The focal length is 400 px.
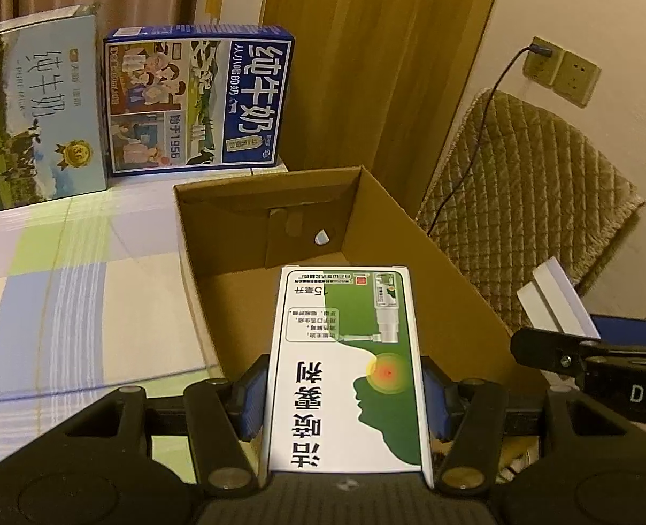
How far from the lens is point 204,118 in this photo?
1.831 ft

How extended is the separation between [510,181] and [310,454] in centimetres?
73.5

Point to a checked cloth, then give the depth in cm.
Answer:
(37, 302), 37.4 cm

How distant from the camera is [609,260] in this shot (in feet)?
1.946

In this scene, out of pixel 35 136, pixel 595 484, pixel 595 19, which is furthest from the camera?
pixel 595 19

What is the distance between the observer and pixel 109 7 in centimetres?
99.9

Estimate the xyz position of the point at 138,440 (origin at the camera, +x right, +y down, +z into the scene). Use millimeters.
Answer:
(-38, 36, 70)

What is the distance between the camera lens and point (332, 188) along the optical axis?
437 mm

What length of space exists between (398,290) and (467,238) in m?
0.719

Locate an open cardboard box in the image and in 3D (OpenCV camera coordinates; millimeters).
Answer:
(229, 269), at (-108, 8, 455)

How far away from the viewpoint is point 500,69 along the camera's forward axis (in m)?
0.732

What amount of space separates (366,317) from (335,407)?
3.8 cm

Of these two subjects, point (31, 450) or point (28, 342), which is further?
point (28, 342)

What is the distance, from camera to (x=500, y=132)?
2.334ft

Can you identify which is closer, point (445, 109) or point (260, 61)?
point (260, 61)

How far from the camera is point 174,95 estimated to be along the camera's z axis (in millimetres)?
517

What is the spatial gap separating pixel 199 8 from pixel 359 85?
2.350 ft

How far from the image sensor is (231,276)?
0.457 m

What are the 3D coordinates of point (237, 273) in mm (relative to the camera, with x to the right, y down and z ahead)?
(-100, 12, 463)
